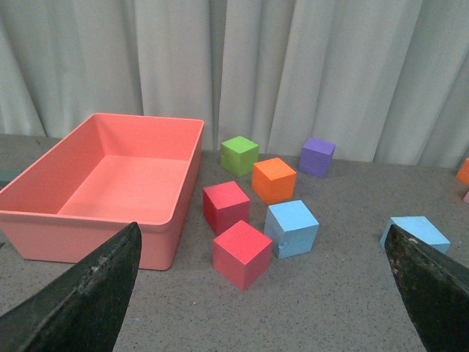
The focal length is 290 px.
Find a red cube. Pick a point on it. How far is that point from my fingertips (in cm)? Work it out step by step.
Where the fingertips would meet: pixel (263, 233), depth: about 10.2 cm
Red cube: pixel (242, 248), depth: about 38.6 cm
Forward = object depth - fingertip depth = 38.6 - 10.2 = 28.4 cm
Right of the fingertips: about 0.0 cm
Down from the fingertips: about 7.2 cm
Distance = sqrt(forward^2 + right^2 + down^2) = sqrt(28.4^2 + 0.0^2 + 7.2^2) = 29.3 cm
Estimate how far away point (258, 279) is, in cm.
41.7
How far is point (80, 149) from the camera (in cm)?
57.2
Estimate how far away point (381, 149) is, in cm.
72.7
